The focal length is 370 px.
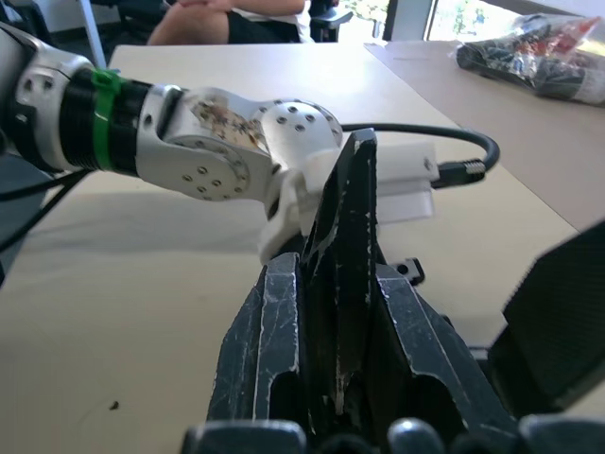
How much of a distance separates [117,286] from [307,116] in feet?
0.50

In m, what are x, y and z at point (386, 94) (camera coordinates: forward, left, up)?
(0.474, -0.103, 0.168)

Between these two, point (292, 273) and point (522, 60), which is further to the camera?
point (522, 60)

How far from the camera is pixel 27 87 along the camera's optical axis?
0.627ft

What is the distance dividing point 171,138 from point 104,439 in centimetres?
14.3

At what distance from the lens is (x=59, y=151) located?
0.671ft

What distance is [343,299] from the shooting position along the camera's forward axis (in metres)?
0.07

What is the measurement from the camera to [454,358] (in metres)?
0.06

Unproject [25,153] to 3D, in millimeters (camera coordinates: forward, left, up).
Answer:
(207, 159, 41)

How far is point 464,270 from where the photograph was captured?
24.0cm

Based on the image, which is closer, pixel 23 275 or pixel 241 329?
pixel 241 329

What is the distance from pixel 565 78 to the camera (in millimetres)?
475

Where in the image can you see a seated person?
[236, 20]

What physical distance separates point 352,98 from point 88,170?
317mm

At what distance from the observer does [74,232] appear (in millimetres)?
252

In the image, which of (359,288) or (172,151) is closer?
(359,288)

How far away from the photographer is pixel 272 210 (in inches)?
8.17

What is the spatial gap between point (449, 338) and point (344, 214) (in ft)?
0.09
